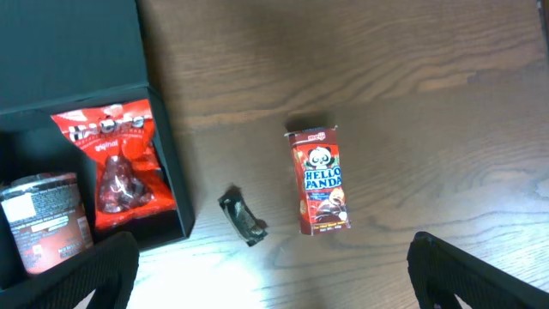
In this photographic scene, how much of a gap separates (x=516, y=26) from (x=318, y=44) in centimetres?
37.3

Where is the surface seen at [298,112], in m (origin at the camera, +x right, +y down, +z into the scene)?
(0.040, -0.062, 0.423)

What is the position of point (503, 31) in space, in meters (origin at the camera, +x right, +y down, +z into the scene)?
(0.409, -0.215, 0.487)

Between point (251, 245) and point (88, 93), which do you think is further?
point (251, 245)

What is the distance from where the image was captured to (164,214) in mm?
381

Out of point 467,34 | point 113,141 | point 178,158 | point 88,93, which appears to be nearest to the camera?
point 88,93

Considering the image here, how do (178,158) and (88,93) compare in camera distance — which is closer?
(88,93)

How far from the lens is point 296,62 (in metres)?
0.423

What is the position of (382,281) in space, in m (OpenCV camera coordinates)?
(0.177, 0.207, 0.445)

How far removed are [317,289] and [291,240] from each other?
89 mm

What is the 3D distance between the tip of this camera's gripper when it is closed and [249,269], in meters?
0.345

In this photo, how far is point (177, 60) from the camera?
394 millimetres

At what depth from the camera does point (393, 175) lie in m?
0.449

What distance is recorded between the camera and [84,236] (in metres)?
0.330

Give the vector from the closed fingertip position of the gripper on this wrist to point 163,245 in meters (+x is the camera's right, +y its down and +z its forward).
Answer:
(-0.125, 0.071, 0.224)

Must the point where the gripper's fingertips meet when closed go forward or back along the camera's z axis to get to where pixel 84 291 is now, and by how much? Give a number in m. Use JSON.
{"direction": "back", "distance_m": 0.025}

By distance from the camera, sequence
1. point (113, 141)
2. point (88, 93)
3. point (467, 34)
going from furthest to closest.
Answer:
1. point (467, 34)
2. point (113, 141)
3. point (88, 93)

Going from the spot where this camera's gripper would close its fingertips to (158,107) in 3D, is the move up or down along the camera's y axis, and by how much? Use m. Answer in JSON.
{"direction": "up", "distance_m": 0.089}

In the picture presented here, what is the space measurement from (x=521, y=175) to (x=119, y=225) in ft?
2.173

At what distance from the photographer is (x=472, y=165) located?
0.474m

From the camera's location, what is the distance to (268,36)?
0.416 metres

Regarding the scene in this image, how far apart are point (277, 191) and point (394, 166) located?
19.5 centimetres

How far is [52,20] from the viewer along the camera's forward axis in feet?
1.081

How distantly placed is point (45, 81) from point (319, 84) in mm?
346

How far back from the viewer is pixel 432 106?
46.2cm

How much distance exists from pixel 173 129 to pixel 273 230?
206mm

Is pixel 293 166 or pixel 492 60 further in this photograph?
pixel 492 60
